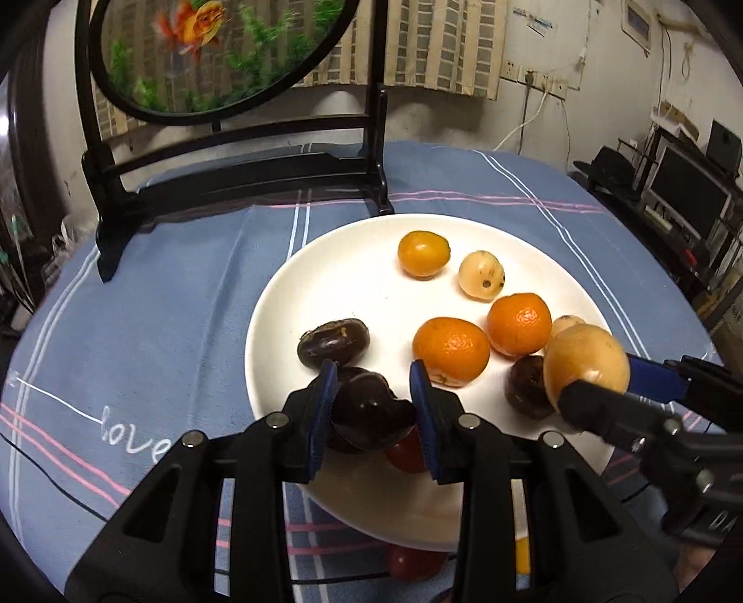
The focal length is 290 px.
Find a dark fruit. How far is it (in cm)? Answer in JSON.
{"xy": [339, 342], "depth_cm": 14.9}
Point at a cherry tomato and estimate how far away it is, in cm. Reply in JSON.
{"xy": [406, 455], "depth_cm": 11.5}
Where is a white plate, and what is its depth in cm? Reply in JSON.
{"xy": [347, 273], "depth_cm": 22.4}
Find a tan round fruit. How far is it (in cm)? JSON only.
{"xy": [586, 352], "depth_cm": 8.8}
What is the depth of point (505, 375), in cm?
17.1
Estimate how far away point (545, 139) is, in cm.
87.2
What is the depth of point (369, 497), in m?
0.108
